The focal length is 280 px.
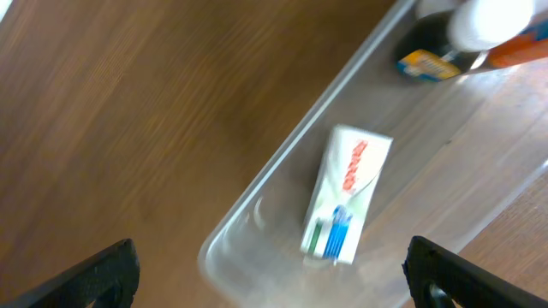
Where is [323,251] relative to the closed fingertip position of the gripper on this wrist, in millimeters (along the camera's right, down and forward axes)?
(46, 57, 165)

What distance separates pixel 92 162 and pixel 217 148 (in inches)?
5.77

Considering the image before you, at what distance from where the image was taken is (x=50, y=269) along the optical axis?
1.104 ft

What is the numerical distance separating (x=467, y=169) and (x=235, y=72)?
248mm

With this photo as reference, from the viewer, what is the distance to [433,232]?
0.28m

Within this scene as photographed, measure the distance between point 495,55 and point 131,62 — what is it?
0.35m

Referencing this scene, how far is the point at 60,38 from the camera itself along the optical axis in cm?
29.6

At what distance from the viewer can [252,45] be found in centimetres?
27.5

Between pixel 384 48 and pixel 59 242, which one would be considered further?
pixel 59 242

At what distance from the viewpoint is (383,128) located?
0.27m

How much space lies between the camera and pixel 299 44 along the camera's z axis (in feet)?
0.89

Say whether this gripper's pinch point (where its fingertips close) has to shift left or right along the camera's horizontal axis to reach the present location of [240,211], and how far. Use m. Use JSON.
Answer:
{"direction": "left", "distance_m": 0.036}

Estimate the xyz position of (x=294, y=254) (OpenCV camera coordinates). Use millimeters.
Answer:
(22, 107, 299)

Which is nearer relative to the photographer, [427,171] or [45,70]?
[427,171]

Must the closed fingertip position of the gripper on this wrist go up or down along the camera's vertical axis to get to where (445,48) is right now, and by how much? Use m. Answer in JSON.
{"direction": "up", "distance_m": 0.103}

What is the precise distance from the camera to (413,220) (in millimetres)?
280

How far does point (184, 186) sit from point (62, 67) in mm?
186

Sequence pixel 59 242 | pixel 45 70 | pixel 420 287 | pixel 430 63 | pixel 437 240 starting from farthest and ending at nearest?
pixel 59 242 → pixel 45 70 → pixel 437 240 → pixel 430 63 → pixel 420 287

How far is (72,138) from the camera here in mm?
310

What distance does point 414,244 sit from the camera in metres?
0.09

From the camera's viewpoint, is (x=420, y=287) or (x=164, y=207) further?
(x=164, y=207)

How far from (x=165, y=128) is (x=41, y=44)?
0.17 meters

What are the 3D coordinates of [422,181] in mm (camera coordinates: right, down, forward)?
(146, 27, 274)

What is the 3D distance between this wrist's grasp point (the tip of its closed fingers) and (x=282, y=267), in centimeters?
22.6

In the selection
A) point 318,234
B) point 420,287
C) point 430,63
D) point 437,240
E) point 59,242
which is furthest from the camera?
point 59,242

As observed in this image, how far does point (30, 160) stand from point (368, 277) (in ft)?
1.33

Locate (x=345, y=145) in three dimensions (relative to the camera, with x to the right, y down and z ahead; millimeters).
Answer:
(62, -9, 243)
